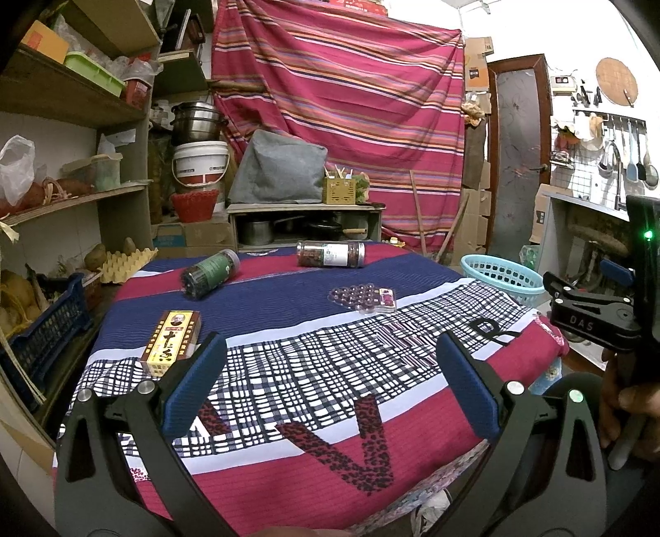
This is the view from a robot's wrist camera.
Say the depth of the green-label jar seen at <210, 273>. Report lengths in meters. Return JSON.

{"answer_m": 0.426}

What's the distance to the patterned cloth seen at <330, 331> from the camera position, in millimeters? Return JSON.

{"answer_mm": 347}

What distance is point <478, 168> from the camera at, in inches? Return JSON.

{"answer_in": 70.4}

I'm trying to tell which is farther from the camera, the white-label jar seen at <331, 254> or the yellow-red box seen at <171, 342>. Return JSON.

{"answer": "white-label jar"}

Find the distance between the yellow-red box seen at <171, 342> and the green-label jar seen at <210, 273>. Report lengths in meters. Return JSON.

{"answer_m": 0.184}

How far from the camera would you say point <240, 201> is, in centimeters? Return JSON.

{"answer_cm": 125.3}

